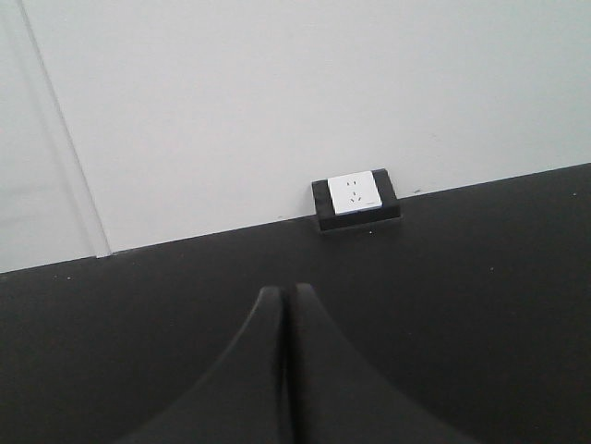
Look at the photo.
real distance the spot at pixel (x=379, y=55) to the spot at pixel (x=463, y=424): 598mm.
distance from camera to the spot at pixel (x=403, y=61): 797mm.
the spot at pixel (x=403, y=61) → the spot at pixel (x=372, y=249) length: 337mm.
farther of the spot at pixel (x=278, y=114) and the spot at pixel (x=372, y=249): The spot at pixel (x=278, y=114).
Euclidean the spot at pixel (x=278, y=114)–the spot at pixel (x=287, y=212): 192mm.
camera-nearest of the spot at pixel (x=287, y=212) and the spot at pixel (x=463, y=424): The spot at pixel (x=463, y=424).
viewer distance to the spot at pixel (x=98, y=258): 852mm.
distance camera to the spot at pixel (x=379, y=55): 791mm.
